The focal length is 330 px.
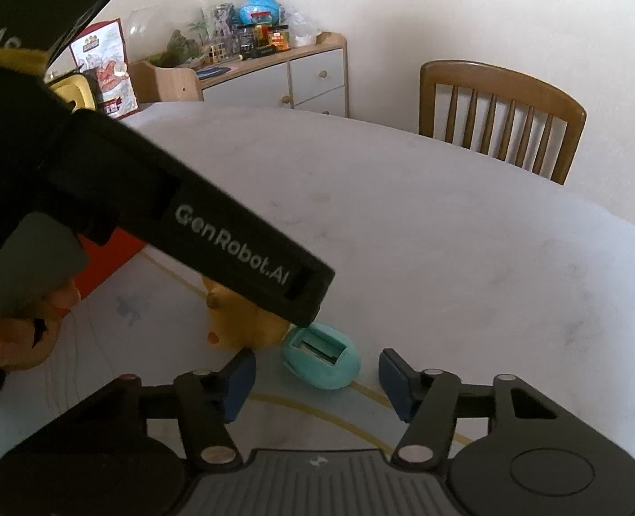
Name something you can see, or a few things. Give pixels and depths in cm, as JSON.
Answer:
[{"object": "pale mat", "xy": [141, 327], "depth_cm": 19.0}]

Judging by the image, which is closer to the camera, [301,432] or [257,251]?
[257,251]

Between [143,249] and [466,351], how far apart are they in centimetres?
24.4

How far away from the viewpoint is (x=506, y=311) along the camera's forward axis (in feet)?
0.590

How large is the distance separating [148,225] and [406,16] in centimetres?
104.9

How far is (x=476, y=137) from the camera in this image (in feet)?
2.694

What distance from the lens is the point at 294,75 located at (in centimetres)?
80.6

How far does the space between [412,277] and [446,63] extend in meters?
0.766

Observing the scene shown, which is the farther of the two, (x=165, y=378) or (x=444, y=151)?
(x=444, y=151)

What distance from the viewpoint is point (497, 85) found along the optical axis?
0.674 m

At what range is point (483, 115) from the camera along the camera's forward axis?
772mm

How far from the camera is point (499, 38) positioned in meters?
0.671

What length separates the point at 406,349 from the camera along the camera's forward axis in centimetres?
16.9

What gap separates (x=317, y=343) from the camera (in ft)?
0.512

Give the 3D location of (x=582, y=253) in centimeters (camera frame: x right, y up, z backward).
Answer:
(21.4, 0.7, -21.0)

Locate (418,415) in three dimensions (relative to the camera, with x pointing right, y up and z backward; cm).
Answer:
(2.3, -3.6, -6.9)

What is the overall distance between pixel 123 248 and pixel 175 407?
0.656 ft

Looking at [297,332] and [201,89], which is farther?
[201,89]
